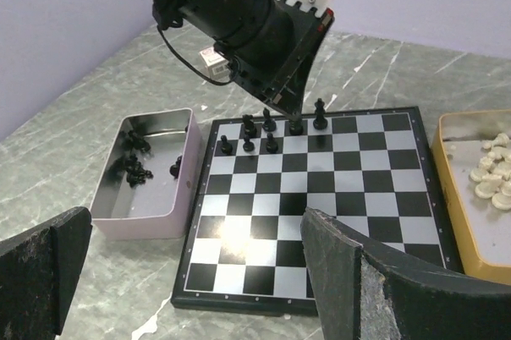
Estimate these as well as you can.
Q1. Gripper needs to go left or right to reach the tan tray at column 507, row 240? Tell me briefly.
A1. Right for the tan tray.

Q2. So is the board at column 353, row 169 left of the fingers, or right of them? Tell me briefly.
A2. Should be right.

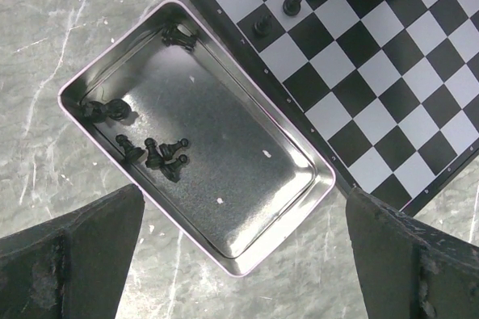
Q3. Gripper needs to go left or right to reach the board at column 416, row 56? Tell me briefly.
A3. Right for the board.

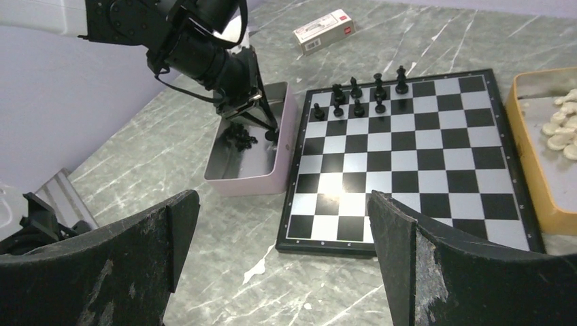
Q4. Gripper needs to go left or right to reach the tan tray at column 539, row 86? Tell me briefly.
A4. Right for the tan tray.

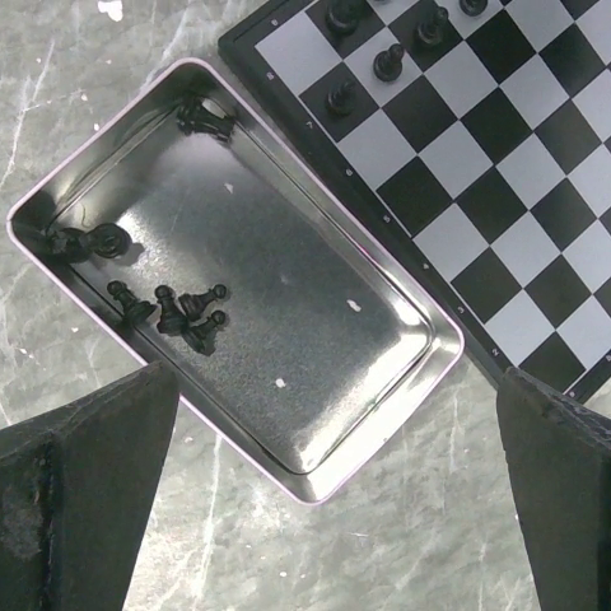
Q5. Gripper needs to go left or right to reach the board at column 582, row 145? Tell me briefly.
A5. Right for the board.

